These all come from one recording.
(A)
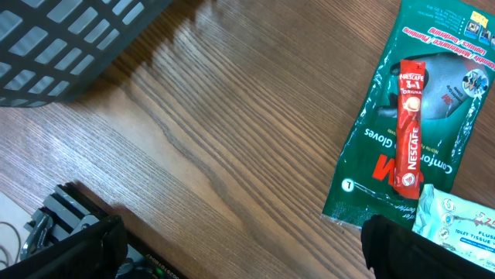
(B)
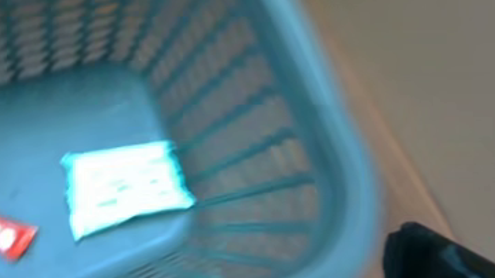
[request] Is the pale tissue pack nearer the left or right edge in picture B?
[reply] left
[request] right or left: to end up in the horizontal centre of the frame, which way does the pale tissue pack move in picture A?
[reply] left
